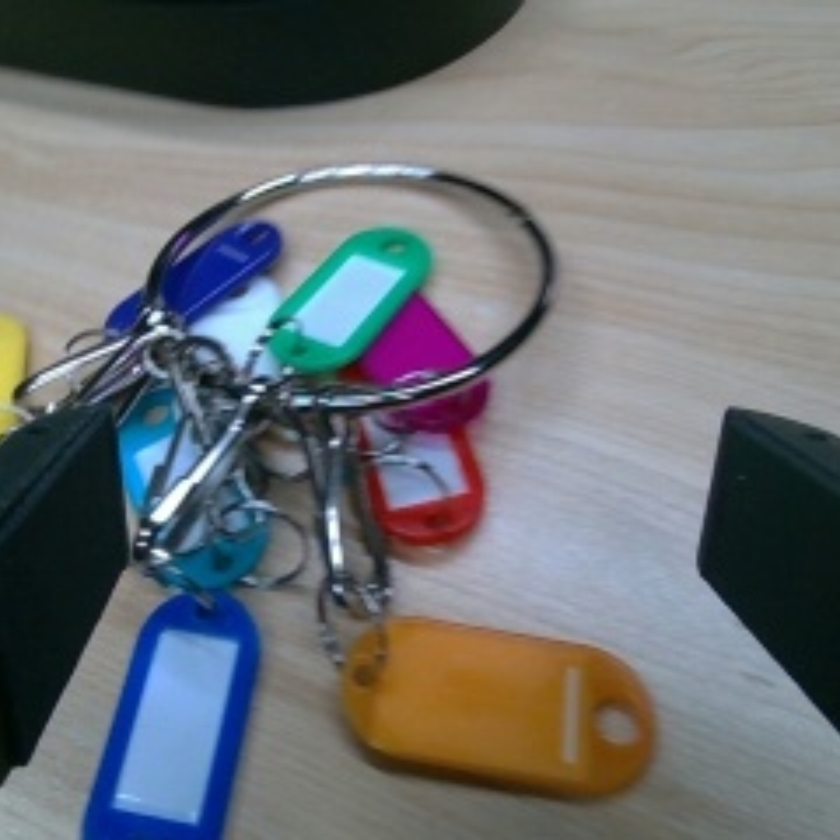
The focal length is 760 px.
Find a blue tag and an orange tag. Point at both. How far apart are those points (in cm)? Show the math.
Blue tag: at (162, 789), depth ~ 11.7 cm
Orange tag: at (512, 708), depth ~ 11.6 cm
Difference in the image plane ~ 5.5 cm
Depth difference = 11.7 - 11.6 = 0.1 cm
Distance = sqrt(difference in the image plane**2 + depth difference**2) = sqrt(5.5**2 + 0.1**2) = 5.5 cm
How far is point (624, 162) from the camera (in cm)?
18.5
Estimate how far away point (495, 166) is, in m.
0.190
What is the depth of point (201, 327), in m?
0.165
